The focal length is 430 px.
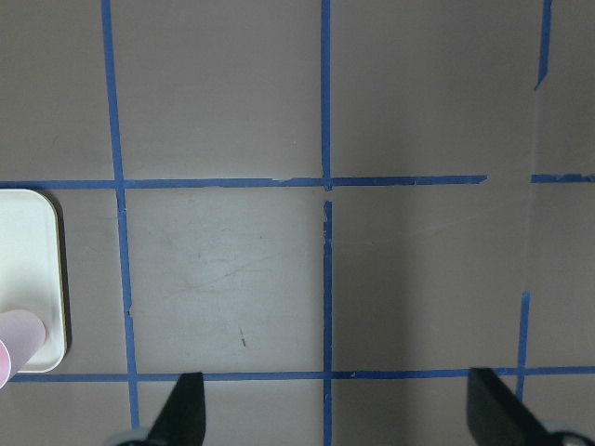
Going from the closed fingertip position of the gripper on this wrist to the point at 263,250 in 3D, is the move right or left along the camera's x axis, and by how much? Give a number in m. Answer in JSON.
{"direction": "left", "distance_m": 0.056}

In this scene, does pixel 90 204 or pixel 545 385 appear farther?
pixel 545 385

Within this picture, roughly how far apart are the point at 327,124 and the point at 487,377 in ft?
1.285

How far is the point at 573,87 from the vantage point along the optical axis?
488 millimetres

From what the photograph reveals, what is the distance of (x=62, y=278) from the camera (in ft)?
1.683

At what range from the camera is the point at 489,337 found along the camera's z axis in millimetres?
532

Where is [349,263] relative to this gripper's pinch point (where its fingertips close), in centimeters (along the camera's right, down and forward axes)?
(4.6, -1.1, 35.5)

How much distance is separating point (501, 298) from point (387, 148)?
9.12 inches

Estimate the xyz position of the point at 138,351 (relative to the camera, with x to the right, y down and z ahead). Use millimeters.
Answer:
(-198, 156, 529)

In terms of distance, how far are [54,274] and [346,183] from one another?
36.0 cm

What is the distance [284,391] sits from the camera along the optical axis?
539mm

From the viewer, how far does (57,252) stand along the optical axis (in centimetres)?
50.3

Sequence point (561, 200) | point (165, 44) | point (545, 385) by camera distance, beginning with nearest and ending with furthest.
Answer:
1. point (165, 44)
2. point (561, 200)
3. point (545, 385)

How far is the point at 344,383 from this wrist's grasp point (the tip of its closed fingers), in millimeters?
405

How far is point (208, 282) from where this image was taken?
0.517 m

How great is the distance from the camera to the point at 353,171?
1.637 ft

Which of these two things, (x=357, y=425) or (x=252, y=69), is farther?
(x=357, y=425)

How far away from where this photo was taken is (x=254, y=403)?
541mm

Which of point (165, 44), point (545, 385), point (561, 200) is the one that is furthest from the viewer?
point (545, 385)

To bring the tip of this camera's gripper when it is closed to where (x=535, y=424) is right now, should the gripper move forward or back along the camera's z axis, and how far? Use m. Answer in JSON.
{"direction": "back", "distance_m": 0.048}

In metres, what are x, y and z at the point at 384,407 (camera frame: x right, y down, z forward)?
(0.106, 0.231, 0.544)

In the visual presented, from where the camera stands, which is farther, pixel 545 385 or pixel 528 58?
pixel 545 385

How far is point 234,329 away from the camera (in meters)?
0.526

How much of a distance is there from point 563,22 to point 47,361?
0.717 meters

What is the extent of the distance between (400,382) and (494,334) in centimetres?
13.0

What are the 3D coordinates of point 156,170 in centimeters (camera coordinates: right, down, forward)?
(-16.5, -6.3, 49.6)

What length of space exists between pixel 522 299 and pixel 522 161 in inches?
6.60
